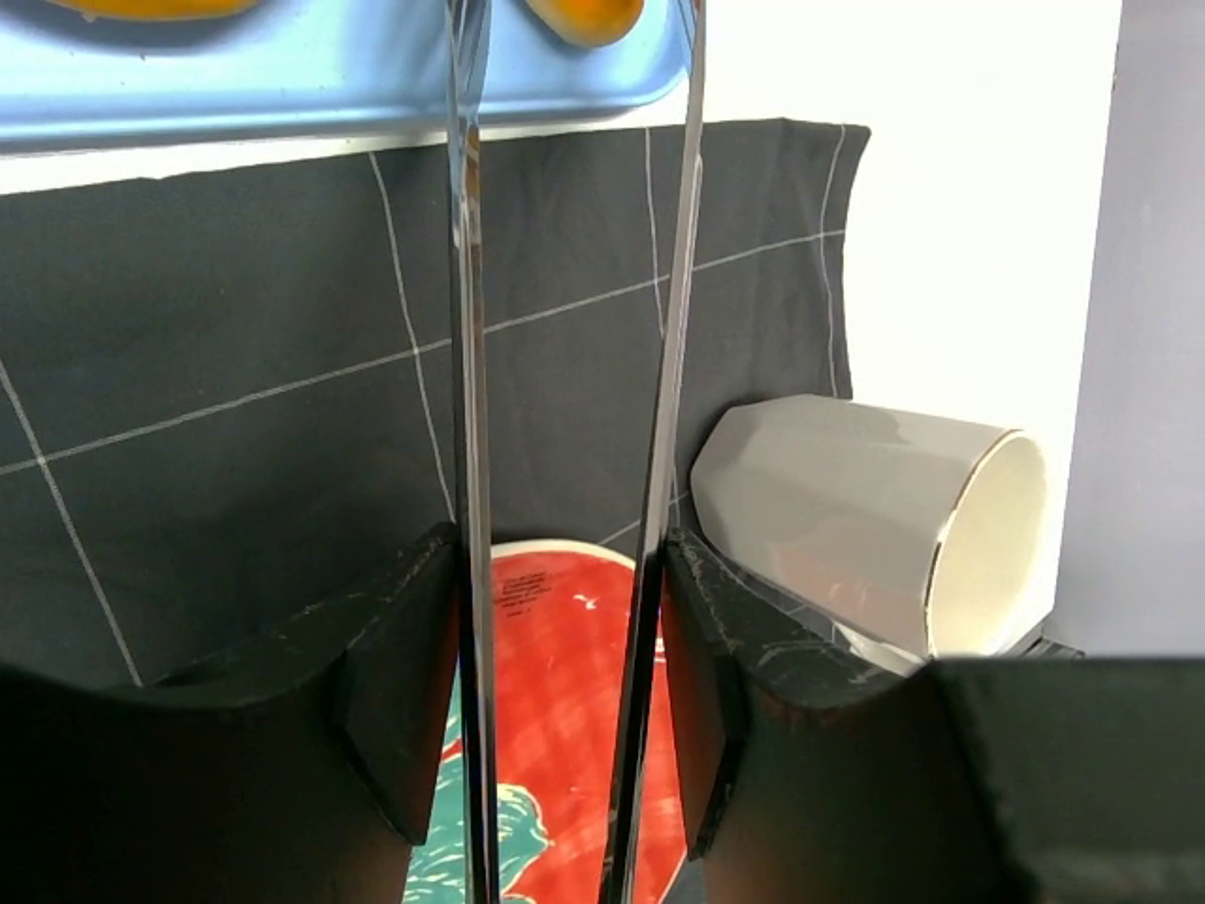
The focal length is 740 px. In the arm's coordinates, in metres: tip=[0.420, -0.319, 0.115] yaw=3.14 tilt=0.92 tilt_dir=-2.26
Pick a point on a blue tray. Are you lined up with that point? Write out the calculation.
Blue tray: at (290, 66)
Going straight down, the gripper lands at: (375, 463)
Gap right in the picture ≈ -0.018 m
Gap up in the picture ≈ 0.104 m
Picture right, in the arm's axes = (cos(yaw), sin(yaw)) = (cos(3.14), sin(3.14)) = (-1.000, 0.002)
Picture up, in the arm's axes = (-sin(yaw), cos(yaw)) = (-0.002, -1.000)
Move = gap right × picture right + gap up × picture up = -0.018 × (-1.000, 0.002) + 0.104 × (-0.002, -1.000) = (0.018, -0.104) m
Goal = tip + move = (0.420, -0.319) + (0.018, -0.104) = (0.438, -0.423) m
Length of the move = √(0.018² + (-0.104)²) = 0.106 m
Lined up (within 0.02 m)? 0.106 ≥ 0.02, so no
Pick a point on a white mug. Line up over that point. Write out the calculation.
White mug: at (897, 518)
Going straight down, the gripper lands at: (375, 463)
Gap right in the picture ≈ 0.120 m
Gap up in the picture ≈ -0.018 m
Picture right, in the arm's axes = (cos(yaw), sin(yaw)) = (cos(3.14), sin(3.14)) = (-1.000, 0.002)
Picture up, in the arm's axes = (-sin(yaw), cos(yaw)) = (-0.002, -1.000)
Move = gap right × picture right + gap up × picture up = 0.120 × (-1.000, 0.002) + (-0.018) × (-0.002, -1.000) = (-0.120, 0.018) m
Goal = tip + move = (0.420, -0.319) + (-0.120, 0.018) = (0.300, -0.301) m
Length of the move = √((-0.120)² + 0.018²) = 0.121 m
Lined up to begin with (within 0.02 m)? 0.121 ≥ 0.02, so no
